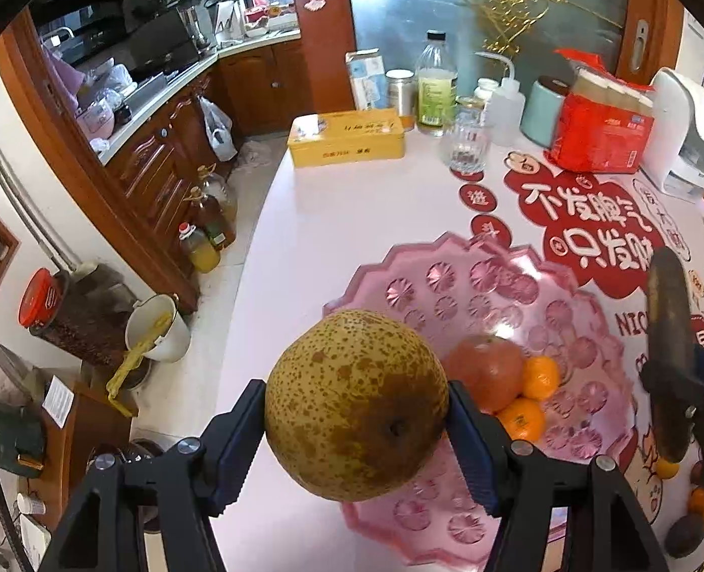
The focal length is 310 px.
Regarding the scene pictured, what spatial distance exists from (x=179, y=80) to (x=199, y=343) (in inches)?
50.99

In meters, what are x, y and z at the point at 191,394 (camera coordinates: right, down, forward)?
(-0.625, 0.409, 1.031)

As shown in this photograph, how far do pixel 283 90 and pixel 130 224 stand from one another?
4.428 feet

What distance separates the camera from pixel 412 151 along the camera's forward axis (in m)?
0.480

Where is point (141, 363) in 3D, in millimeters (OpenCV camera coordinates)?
(-874, 306, 1041)

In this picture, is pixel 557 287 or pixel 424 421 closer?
pixel 424 421

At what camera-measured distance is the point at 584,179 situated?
1.408ft

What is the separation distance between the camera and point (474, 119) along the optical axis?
47.6 cm

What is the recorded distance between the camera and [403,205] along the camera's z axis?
0.404 metres

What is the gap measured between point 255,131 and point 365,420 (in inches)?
87.77

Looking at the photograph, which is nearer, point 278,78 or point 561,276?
point 561,276

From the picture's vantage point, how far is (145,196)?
3.261 ft

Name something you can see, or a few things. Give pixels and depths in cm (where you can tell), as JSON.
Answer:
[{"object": "white appliance", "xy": [691, 136]}, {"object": "red apple", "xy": [484, 370], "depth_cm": 20.9}, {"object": "glass", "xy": [465, 144]}, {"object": "banana", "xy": [669, 348]}, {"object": "red box", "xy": [603, 134]}, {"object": "pink scalloped fruit bowl", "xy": [459, 287], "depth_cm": 28.2}]

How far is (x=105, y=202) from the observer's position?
2.315 ft

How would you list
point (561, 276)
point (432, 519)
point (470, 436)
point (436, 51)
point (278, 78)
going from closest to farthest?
point (470, 436), point (432, 519), point (561, 276), point (436, 51), point (278, 78)

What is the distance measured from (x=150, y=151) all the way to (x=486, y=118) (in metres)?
1.223

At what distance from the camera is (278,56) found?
1.460m

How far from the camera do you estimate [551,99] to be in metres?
0.398
